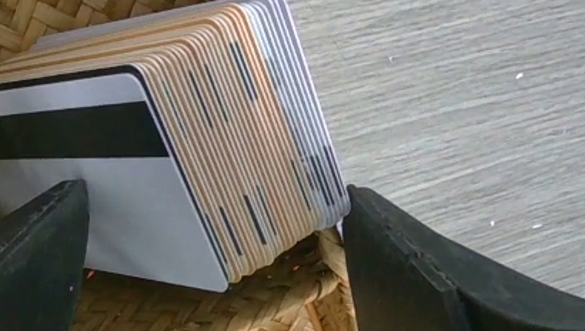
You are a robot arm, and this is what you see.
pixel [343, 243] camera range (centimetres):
15.4
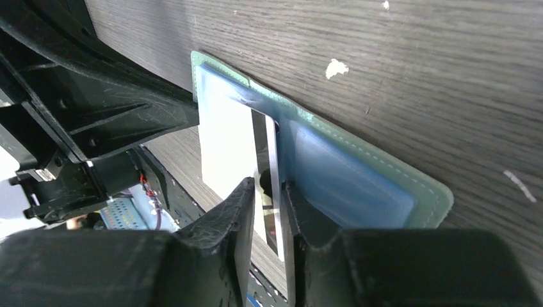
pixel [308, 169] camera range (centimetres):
12.5
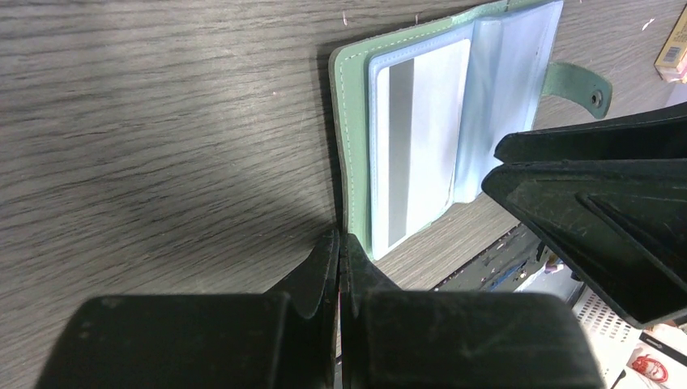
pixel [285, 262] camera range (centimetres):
14.1
